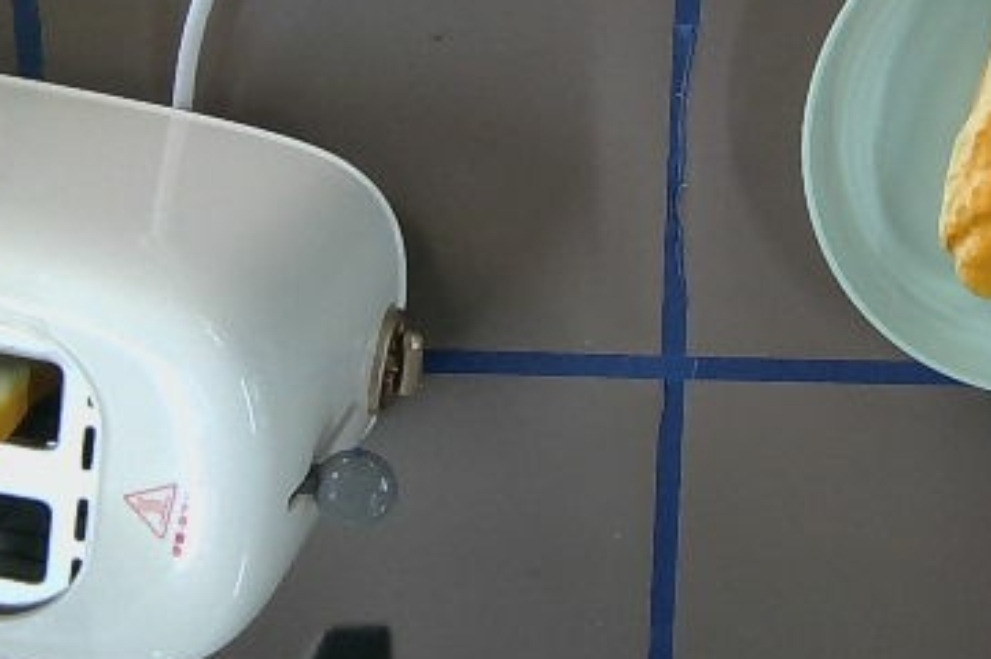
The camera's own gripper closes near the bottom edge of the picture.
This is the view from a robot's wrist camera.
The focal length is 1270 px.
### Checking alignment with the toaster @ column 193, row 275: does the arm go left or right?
left

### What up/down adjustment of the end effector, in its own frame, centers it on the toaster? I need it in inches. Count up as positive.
0.6

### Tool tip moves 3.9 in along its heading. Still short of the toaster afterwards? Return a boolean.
true

